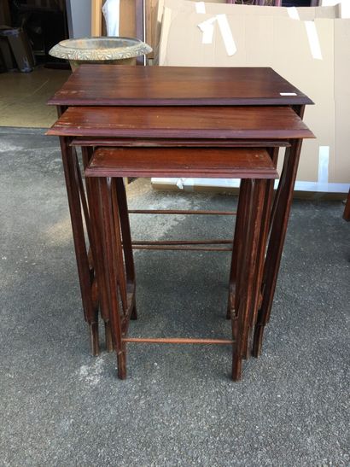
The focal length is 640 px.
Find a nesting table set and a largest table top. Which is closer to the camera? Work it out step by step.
Nesting table set: pixel (178, 149), depth: about 121.0 cm
Largest table top: pixel (176, 85), depth: about 137.4 cm
Compare the depths: 121.0 < 137.4
Answer: nesting table set
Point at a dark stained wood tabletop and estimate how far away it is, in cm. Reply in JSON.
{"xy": [183, 124], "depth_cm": 119.4}
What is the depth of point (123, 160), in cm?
117.8
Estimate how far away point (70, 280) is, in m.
1.79
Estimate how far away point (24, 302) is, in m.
1.70
